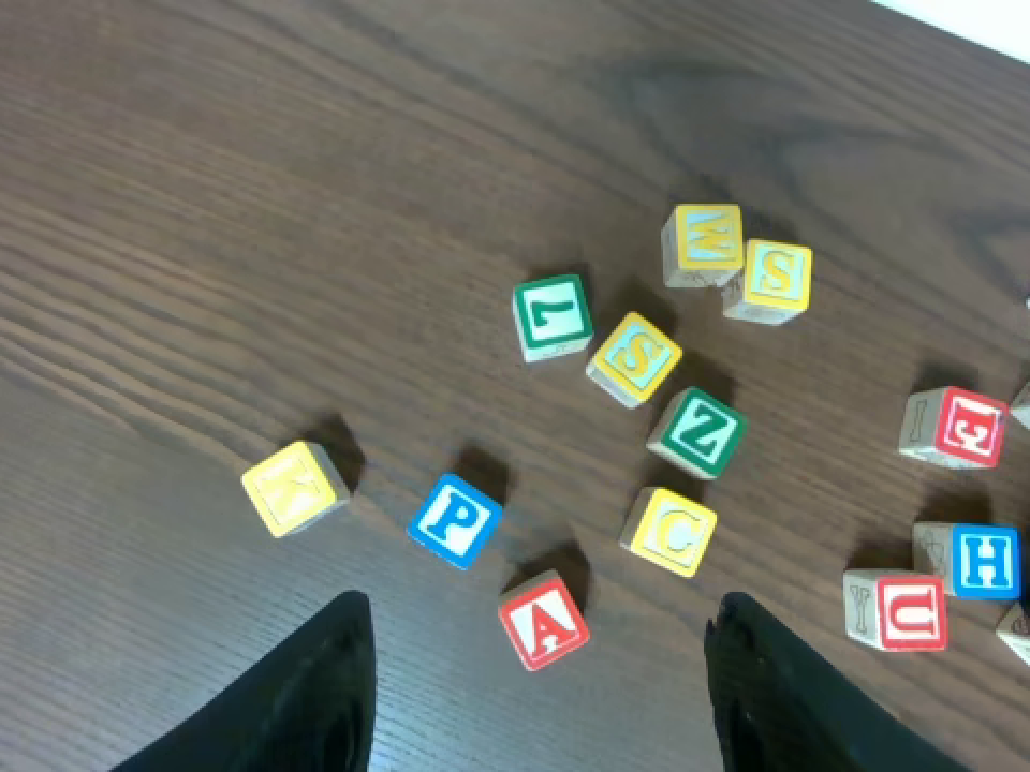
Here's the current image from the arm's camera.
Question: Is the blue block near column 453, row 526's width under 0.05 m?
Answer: Yep.

